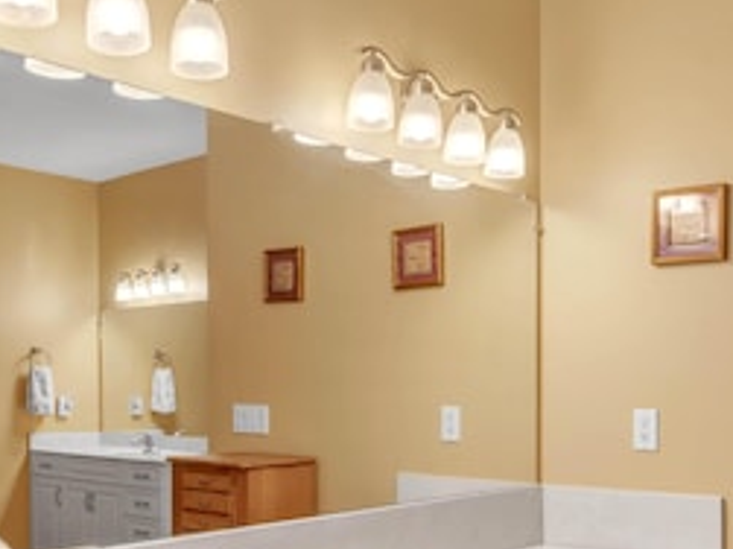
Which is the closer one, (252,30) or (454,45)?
(252,30)

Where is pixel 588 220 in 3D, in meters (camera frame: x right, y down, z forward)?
(0.64, -0.15, 2.80)

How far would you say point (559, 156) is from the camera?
290 centimetres

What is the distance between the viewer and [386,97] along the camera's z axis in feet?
7.69

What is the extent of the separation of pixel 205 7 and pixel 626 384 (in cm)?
153

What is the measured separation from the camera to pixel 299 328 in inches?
86.6

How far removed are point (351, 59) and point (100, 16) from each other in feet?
2.47

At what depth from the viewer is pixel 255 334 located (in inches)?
82.7

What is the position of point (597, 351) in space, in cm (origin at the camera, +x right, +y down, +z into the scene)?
(66, 23, 272)

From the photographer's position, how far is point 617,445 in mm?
2654

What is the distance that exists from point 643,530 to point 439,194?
3.55 ft

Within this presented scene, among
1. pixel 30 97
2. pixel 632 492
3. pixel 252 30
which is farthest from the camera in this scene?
pixel 632 492

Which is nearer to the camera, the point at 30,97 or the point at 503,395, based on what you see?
the point at 30,97

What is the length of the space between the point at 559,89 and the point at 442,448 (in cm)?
116

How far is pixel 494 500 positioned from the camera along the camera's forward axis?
259 centimetres

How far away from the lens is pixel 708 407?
2.51 m

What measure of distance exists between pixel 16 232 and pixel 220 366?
513mm

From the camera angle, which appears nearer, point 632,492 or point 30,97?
point 30,97

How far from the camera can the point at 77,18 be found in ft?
5.79

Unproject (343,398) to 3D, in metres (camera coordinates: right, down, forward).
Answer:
(-0.06, 0.31, 2.28)

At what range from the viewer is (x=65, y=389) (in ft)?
5.80

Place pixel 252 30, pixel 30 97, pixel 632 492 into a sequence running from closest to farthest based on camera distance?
pixel 30 97
pixel 252 30
pixel 632 492

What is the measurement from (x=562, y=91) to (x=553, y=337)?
2.41 ft
